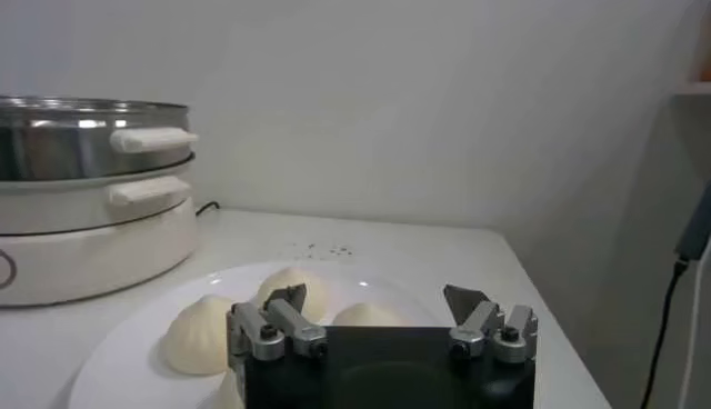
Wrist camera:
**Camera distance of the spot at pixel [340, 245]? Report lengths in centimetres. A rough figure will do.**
About 63 centimetres

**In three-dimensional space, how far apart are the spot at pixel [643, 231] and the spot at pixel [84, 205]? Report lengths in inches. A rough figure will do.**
About 34 inches

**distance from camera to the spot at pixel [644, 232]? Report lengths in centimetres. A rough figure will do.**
About 67 centimetres

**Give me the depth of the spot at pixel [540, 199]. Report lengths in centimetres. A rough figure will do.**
About 68 centimetres

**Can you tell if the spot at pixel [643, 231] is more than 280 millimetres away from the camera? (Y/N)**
Y

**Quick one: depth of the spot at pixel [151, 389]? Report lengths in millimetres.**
About 299 millimetres

